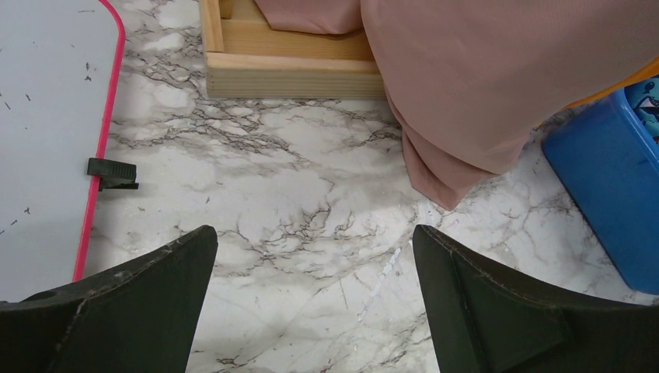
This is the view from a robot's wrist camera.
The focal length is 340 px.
Q1. In terms of distance from the camera, does pixel column 81, row 267 exceed pixel column 351, row 78? Answer in JSON.
A1. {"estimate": false}

Q2. In terms of distance from the camera, does pixel column 329, row 207 exceed pixel column 42, row 243? Answer in JSON.
A2. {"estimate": true}

Q3. In terms of distance from the camera, does pixel column 535, row 102 exceed pixel column 469, row 333? Answer in JSON.
A3. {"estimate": true}

Q4. distance camera pixel column 263, row 35
(in millimetres) Answer in JSON.
A4. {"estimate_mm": 382}

